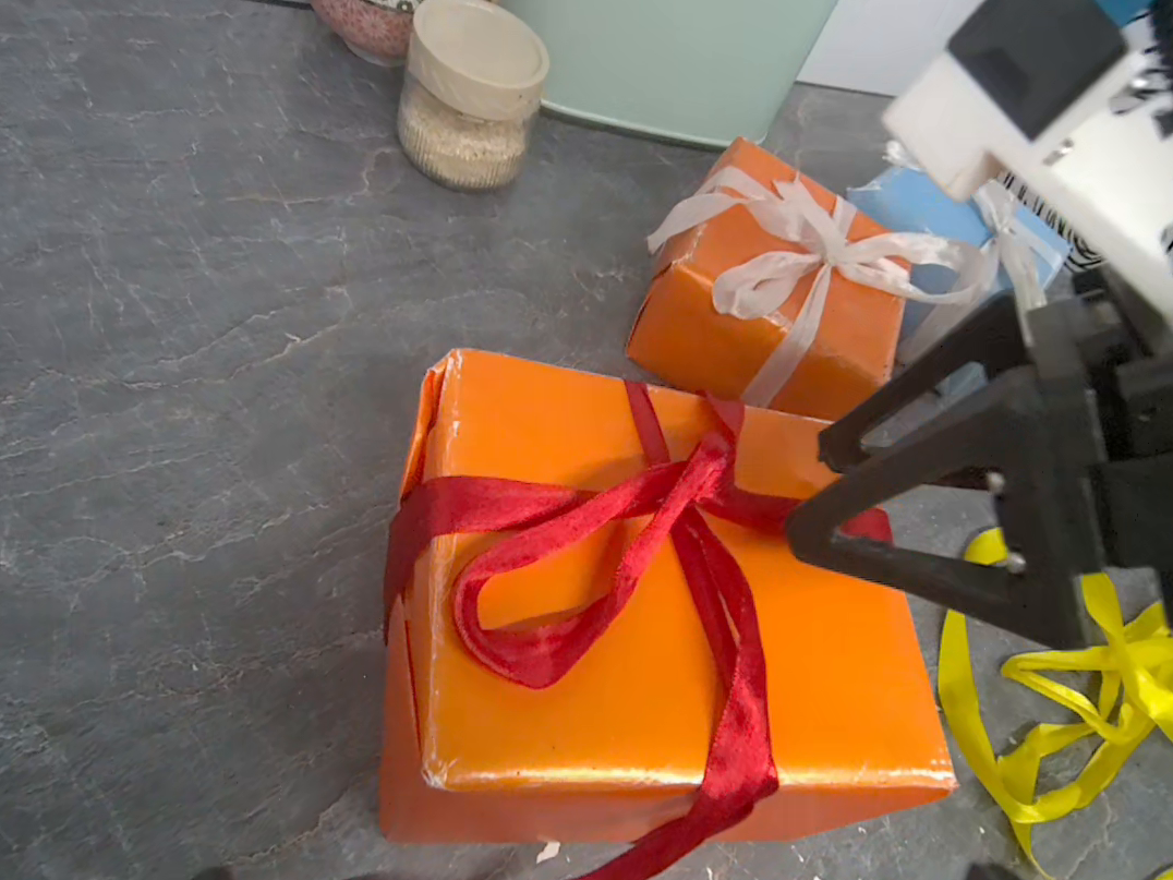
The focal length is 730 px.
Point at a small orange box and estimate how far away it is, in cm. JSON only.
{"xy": [690, 330], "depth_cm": 40.3}
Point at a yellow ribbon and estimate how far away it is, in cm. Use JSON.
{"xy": [1127, 665], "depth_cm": 43.8}
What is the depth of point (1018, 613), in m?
0.19
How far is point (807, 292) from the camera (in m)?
0.40
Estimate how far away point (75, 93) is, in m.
0.39
